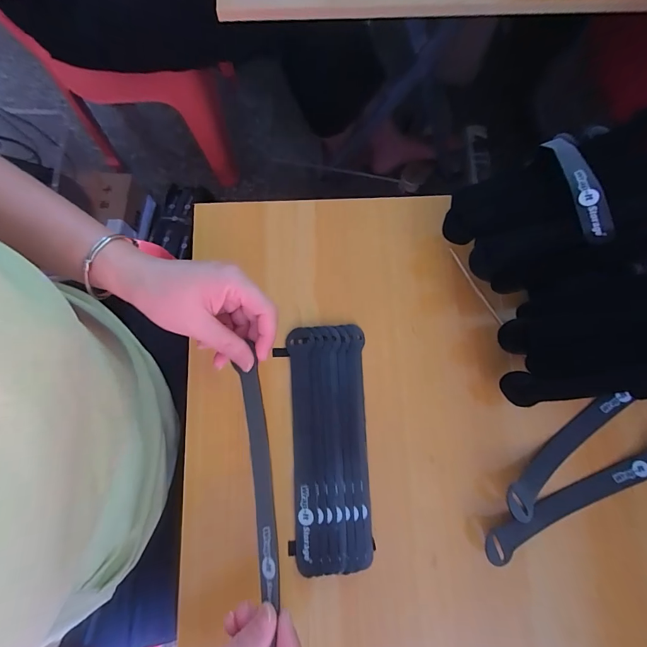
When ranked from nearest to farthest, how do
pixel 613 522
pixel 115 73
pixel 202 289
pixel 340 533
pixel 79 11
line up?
pixel 202 289 < pixel 340 533 < pixel 613 522 < pixel 79 11 < pixel 115 73

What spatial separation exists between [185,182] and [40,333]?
33.99 inches

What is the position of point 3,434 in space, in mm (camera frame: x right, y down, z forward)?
(-141, 49, 155)

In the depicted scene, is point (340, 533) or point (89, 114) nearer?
point (340, 533)

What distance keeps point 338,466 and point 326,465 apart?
1.0cm

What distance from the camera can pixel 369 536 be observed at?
29.4cm

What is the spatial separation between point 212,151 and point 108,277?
0.79m

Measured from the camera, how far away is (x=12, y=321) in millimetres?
163

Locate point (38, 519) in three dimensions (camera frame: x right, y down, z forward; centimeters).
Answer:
(-13.3, 9.1, 16.4)

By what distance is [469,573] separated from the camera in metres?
0.53

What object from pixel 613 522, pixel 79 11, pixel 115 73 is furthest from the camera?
pixel 115 73

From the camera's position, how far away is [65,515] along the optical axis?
0.592ft

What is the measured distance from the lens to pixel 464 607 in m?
0.50

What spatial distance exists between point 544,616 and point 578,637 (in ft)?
0.12

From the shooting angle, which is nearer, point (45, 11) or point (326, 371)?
point (326, 371)

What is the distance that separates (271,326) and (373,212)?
0.617ft

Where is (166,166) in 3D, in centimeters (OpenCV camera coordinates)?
(-41.7, -41.8, 93.9)

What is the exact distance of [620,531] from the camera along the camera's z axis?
1.516ft

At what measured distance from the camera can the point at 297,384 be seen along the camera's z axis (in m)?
0.33

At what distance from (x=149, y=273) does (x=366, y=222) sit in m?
0.23

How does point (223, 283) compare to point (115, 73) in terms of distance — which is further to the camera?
point (115, 73)

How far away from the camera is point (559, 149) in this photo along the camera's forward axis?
30.8 centimetres

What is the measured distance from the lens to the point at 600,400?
0.34m
